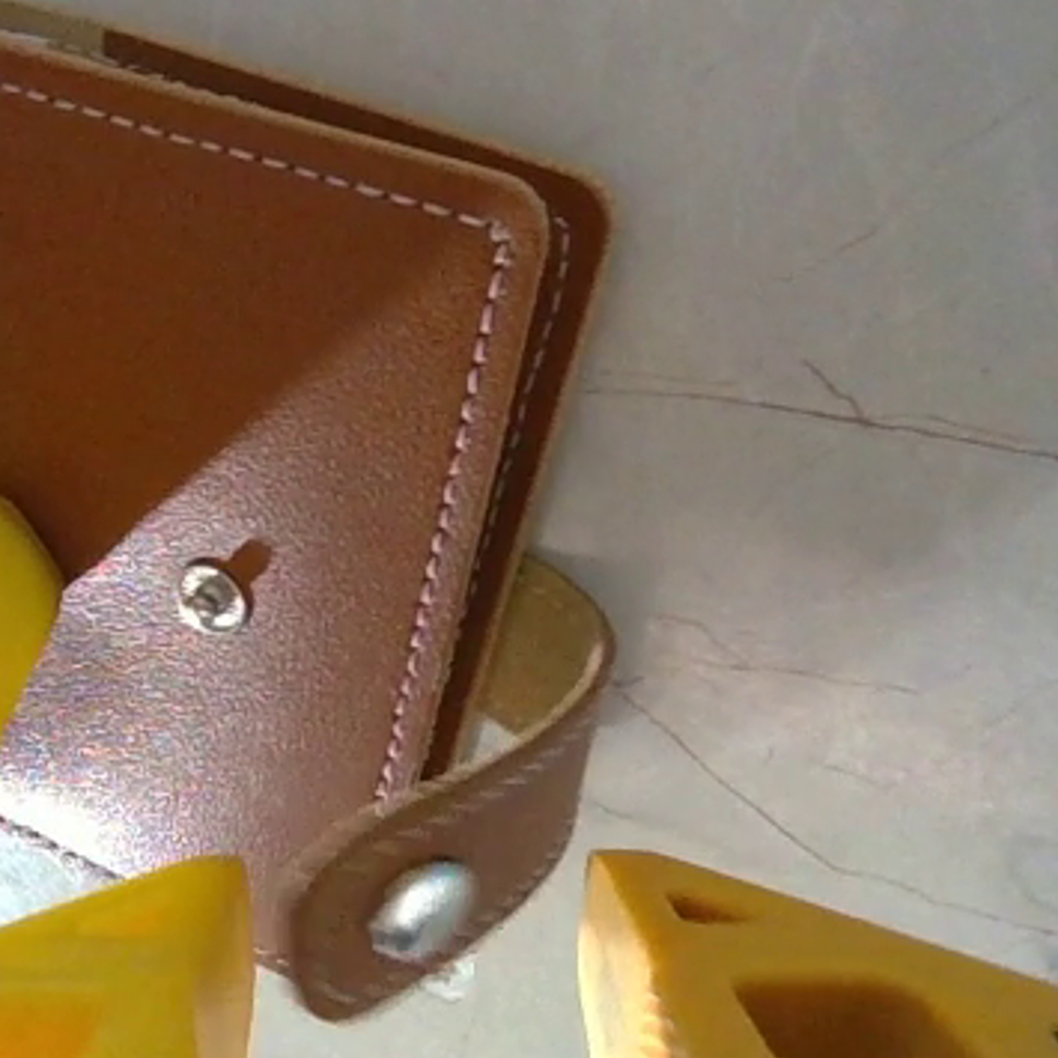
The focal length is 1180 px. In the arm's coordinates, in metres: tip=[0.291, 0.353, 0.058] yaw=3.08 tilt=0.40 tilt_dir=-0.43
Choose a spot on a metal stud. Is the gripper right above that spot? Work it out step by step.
Metal stud: pixel (418, 922)
Where the gripper would land: (459, 841)
Error right in the image ≈ -0.003 m
Error up in the image ≈ -0.007 m
Image right, in the arm's axes = (cos(yaw), sin(yaw)) = (cos(3.08), sin(3.08)) = (-0.998, 0.062)
Image up, in the arm's axes = (-sin(yaw), cos(yaw)) = (-0.062, -0.998)
Move = error right * image right + error up * image up = -0.003 * (-0.998, 0.062) + (-0.007) * (-0.062, -0.998) = (0.003, 0.007) m
New position = tip + move = (0.291, 0.353) + (0.003, 0.007) = (0.294, 0.360) m
Distance to move = sqrt(0.003^2 + 0.007^2) = 0.008 m
Lined up (within 0.02 m)? 0.008 < 0.02, so yes
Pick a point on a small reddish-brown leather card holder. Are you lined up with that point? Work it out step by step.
Small reddish-brown leather card holder: pixel (239, 323)
Where the gripper would land: (459, 841)
Error right in the image ≈ -0.026 m
Error up in the image ≈ 0.042 m
Image right, in the arm's axes = (cos(yaw), sin(yaw)) = (cos(3.08), sin(3.08)) = (-0.998, 0.062)
Image up, in the arm's axes = (-sin(yaw), cos(yaw)) = (-0.062, -0.998)
Move = error right * image right + error up * image up = -0.026 * (-0.998, 0.062) + 0.042 * (-0.062, -0.998) = (0.023, -0.044) m
New position = tip + move = (0.291, 0.353) + (0.023, -0.044) = (0.314, 0.309) m
Distance to move = sqrt(0.023^2 + (-0.044)^2) = 0.050 m
Lined up (within 0.02 m)? 0.050 >= 0.02, so no
